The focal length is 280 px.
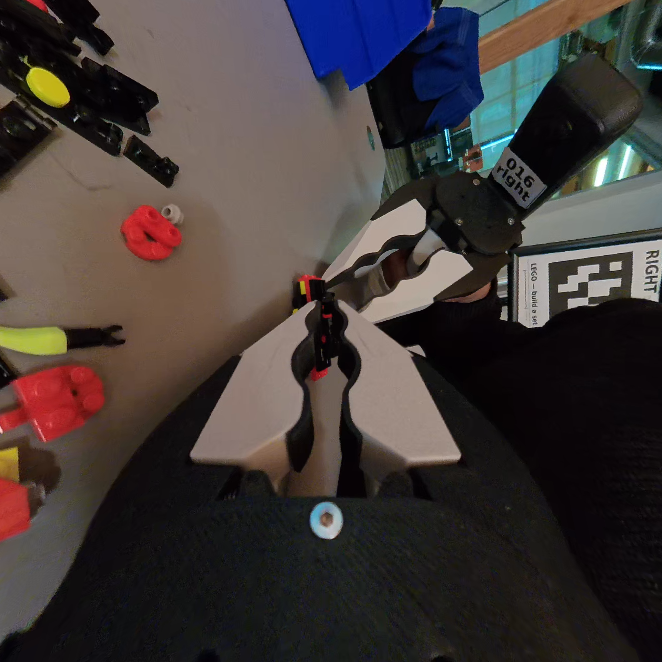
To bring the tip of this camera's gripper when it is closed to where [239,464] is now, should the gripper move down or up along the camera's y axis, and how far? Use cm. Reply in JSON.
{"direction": "down", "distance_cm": 4.5}

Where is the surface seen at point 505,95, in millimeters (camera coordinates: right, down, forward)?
(2797, -3767, 4439)

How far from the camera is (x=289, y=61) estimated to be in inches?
8.49

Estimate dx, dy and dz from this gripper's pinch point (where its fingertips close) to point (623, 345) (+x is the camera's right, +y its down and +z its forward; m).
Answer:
(0.242, 0.027, 0.077)

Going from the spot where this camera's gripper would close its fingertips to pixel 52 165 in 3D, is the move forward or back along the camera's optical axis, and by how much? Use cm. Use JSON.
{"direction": "back", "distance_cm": 7.4}

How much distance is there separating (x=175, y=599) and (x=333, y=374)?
0.174 meters

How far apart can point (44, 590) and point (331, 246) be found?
0.231 metres

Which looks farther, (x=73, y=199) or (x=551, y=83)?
(x=551, y=83)

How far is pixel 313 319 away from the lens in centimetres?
11.9

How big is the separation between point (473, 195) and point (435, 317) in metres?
0.149

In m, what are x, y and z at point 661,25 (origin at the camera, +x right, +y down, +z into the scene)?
(2.845, -2.631, 2.391)

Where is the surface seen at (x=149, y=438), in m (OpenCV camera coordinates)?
(-0.045, 0.026, 0.068)

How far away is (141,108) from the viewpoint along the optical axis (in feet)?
0.318

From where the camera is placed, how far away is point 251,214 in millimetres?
153

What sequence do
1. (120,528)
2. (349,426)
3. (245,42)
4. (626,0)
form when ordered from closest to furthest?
(120,528) < (349,426) < (245,42) < (626,0)

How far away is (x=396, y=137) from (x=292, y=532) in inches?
96.82

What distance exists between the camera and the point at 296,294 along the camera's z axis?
0.177m

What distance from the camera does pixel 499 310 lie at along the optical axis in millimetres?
324

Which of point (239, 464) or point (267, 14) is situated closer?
point (239, 464)

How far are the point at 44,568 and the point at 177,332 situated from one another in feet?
0.226

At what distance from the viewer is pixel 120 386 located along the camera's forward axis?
86 mm

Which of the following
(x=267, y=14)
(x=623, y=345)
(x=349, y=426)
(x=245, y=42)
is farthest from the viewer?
(x=623, y=345)

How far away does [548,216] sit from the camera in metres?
2.488

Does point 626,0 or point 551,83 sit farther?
point 626,0

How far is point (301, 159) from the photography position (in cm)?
21.3

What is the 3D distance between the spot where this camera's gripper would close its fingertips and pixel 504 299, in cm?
77.7

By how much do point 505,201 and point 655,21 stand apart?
4210mm
